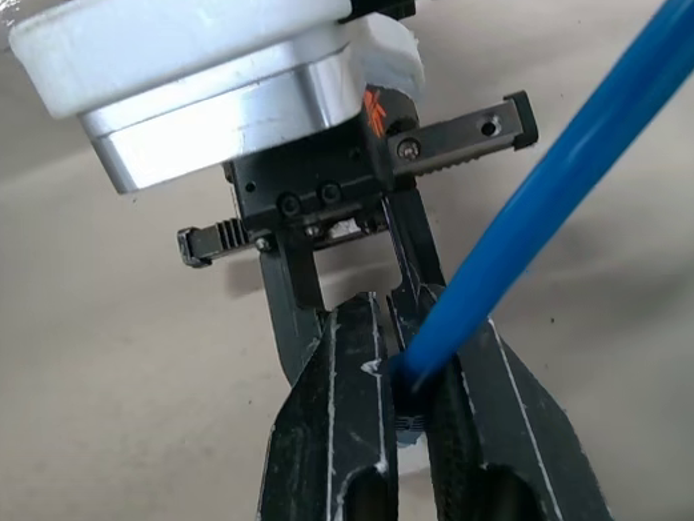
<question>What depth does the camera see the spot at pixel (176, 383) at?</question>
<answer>The depth is 6.7 inches.</answer>
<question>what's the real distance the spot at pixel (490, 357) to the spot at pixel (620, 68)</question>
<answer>1.5 inches</answer>
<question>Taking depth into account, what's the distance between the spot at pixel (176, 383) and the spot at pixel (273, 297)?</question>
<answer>Roughly 2.1 inches.</answer>
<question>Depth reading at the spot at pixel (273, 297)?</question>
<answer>The camera is 5.5 inches from the spot at pixel (273, 297).</answer>
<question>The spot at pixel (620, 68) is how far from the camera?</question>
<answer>Maybe 1.9 inches.</answer>
